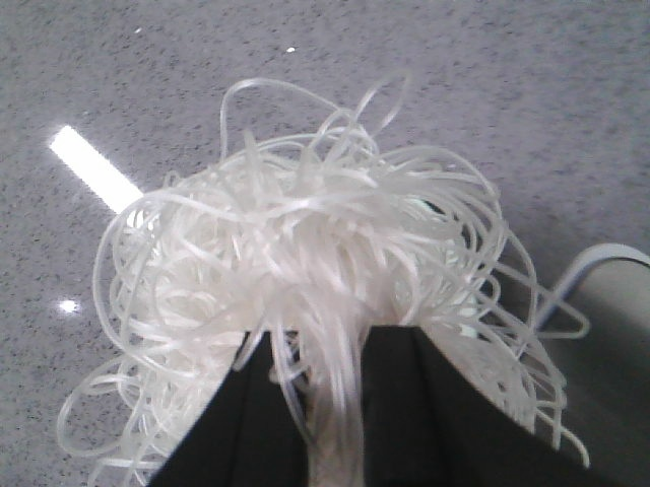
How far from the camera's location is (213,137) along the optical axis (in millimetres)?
392

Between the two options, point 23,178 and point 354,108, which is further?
point 23,178

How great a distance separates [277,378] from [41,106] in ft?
1.562

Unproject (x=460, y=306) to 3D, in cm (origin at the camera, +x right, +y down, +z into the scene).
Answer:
(4.1, 2.2, 14.8)

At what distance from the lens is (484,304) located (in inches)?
10.63

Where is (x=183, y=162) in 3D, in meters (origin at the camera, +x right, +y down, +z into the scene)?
(-0.109, -0.054, 0.395)

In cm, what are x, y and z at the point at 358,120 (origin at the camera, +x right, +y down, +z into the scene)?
(2.5, -7.9, 35.3)

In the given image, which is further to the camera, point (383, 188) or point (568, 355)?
point (568, 355)

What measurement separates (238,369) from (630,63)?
1.045ft

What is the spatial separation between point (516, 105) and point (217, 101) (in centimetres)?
22.3

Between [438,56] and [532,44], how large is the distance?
6.0 centimetres

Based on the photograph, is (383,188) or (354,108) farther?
(354,108)

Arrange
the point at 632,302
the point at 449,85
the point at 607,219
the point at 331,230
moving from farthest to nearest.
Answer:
the point at 449,85
the point at 607,219
the point at 632,302
the point at 331,230

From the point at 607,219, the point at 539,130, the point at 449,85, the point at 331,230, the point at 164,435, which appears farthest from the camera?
the point at 449,85

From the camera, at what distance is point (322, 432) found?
10.0 centimetres

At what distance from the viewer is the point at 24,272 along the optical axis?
41.5 cm

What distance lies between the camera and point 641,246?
0.273 metres

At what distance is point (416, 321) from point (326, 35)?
12.20 inches

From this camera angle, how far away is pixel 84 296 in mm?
388

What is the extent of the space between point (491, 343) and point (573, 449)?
12.2cm

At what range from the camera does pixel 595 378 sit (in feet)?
0.760

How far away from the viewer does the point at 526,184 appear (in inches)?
11.94

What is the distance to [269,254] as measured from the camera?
13.5 centimetres
